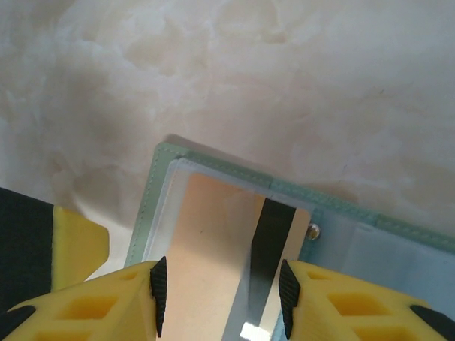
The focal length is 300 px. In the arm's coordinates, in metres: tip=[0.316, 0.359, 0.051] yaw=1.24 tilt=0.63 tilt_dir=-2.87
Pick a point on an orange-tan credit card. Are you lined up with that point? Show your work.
Orange-tan credit card: pixel (214, 236)
Where the gripper would land if it went straight down: (257, 248)
Gap right in the image ≈ -0.020 m
Gap up in the image ≈ 0.004 m
Image right, in the arm's axes = (cos(yaw), sin(yaw)) = (cos(1.24), sin(1.24)) = (0.325, 0.946)
Image up, in the arm's axes = (-sin(yaw), cos(yaw)) = (-0.946, 0.325)
Move = gap right × image right + gap up × image up = -0.020 × (0.325, 0.946) + 0.004 × (-0.946, 0.325) = (-0.010, -0.018) m
New position = tip + move = (0.316, 0.359) + (-0.010, -0.018) = (0.306, 0.341) m
Distance to move = √((-0.010)² + (-0.018)²) = 0.021 m
Lined up (within 0.02 m)? 0.021 ≥ 0.02, so no
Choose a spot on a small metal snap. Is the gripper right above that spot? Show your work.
Small metal snap: pixel (312, 230)
Where the gripper would land if it went straight down: (257, 248)
Gap right in the image ≈ 0.023 m
Gap up in the image ≈ 0.009 m
Image right, in the arm's axes = (cos(yaw), sin(yaw)) = (cos(1.24), sin(1.24)) = (0.325, 0.946)
Image up, in the arm's axes = (-sin(yaw), cos(yaw)) = (-0.946, 0.325)
Move = gap right × image right + gap up × image up = 0.023 × (0.325, 0.946) + 0.009 × (-0.946, 0.325) = (-0.001, 0.025) m
New position = tip + move = (0.316, 0.359) + (-0.001, 0.025) = (0.315, 0.384) m
Distance to move = √((-0.001)² + 0.025²) = 0.025 m
Lined up (within 0.02 m)? 0.025 ≥ 0.02, so no
